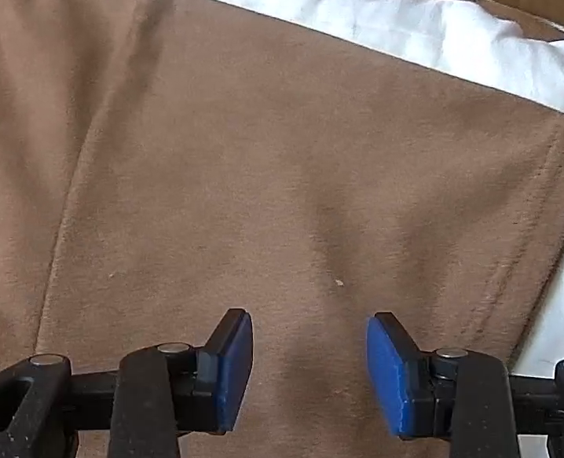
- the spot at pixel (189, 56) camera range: 24 centimetres
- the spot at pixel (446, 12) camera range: 24 centimetres
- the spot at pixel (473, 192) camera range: 20 centimetres
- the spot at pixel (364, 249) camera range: 20 centimetres
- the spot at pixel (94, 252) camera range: 21 centimetres
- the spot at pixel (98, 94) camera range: 24 centimetres
